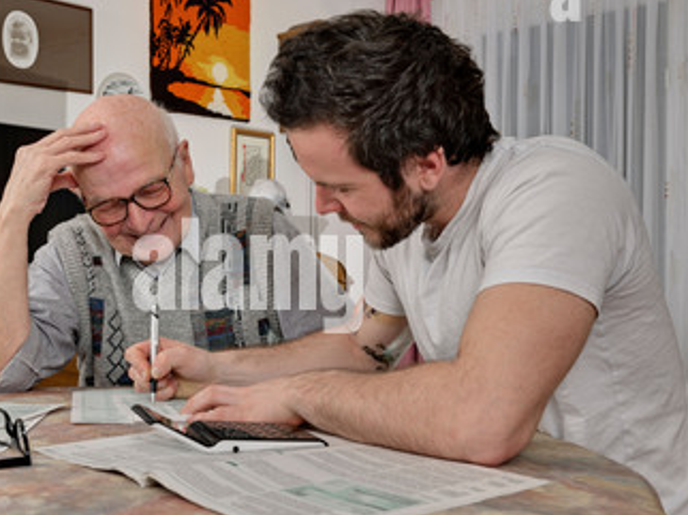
[INFO] lens-to-ballpoint pen at (154, 349) distance: 5 feet.
[INFO] depth of the framed portrait on wall at (41, 43): 10 feet.
[INFO] distance camera to the calculator: 4 feet.
[INFO] estimated depth of the paper document at (300, 484): 3 feet.
[INFO] the elderly man at (133, 259) distance from lens: 6 feet.
[INFO] pixel (39, 60) range from camera: 10 feet.
[INFO] measured distance the framed portrait on wall at (41, 43) to the calculator at (229, 434): 7 feet.
